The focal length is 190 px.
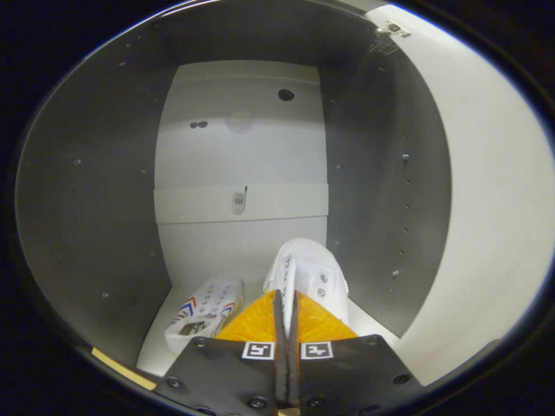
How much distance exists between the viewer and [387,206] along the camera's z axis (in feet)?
0.67

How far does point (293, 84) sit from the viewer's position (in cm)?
34.2

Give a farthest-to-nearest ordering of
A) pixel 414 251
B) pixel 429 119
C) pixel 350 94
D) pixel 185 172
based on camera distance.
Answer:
1. pixel 185 172
2. pixel 350 94
3. pixel 414 251
4. pixel 429 119

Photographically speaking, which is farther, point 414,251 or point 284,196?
point 284,196

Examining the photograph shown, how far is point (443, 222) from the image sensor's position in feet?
0.40

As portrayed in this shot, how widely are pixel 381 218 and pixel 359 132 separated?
15.0cm

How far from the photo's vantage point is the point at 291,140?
348 mm

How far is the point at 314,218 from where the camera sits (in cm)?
37.0

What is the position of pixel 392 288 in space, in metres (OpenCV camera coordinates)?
(0.142, 0.114, 0.184)

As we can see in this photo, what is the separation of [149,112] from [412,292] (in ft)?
1.58

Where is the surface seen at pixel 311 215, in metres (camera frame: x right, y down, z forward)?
(0.066, 0.017, 0.367)

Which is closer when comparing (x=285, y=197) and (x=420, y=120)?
(x=420, y=120)

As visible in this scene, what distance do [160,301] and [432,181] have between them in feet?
1.43

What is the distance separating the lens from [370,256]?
237mm

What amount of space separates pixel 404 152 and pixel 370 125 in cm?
8.1

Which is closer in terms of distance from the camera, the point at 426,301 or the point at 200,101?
the point at 426,301

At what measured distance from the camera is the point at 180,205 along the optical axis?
0.31 m

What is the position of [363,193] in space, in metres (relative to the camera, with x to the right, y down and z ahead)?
(0.124, -0.026, 0.254)

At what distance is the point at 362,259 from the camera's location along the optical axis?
257mm

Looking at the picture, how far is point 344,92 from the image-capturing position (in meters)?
0.26

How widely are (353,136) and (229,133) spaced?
218 mm

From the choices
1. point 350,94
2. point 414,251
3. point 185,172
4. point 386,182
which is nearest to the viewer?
point 414,251

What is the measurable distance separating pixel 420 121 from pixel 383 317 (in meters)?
0.29
